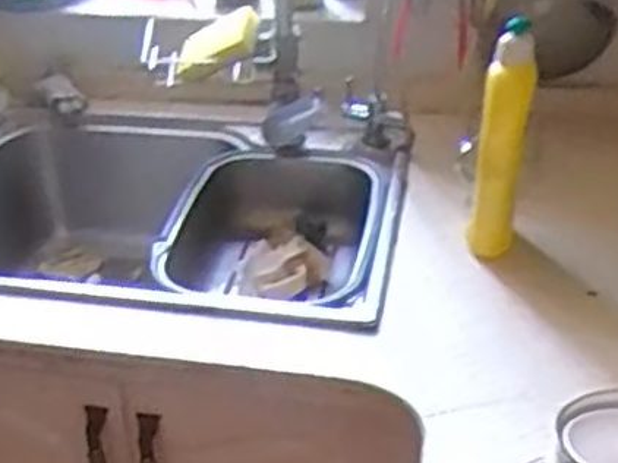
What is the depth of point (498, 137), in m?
0.964
